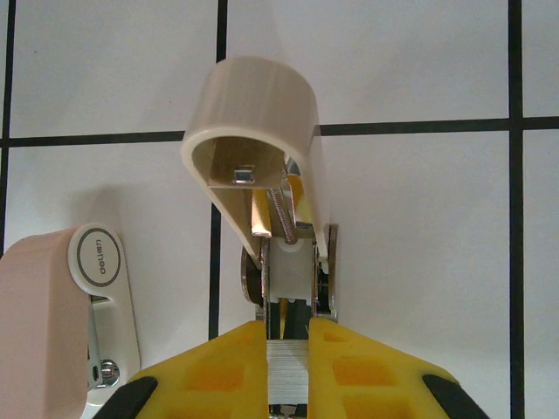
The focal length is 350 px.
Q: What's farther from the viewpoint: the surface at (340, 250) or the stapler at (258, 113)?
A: The surface at (340, 250) is more distant.
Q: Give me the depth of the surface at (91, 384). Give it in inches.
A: Close to 5 inches.
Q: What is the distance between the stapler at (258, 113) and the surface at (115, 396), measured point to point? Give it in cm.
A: Roughly 5 centimetres in a straight line.
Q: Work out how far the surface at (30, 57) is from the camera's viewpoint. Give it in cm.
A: I'd say 15 centimetres.
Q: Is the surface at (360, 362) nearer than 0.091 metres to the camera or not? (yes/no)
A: yes
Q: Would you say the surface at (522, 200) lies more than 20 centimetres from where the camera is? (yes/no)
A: no
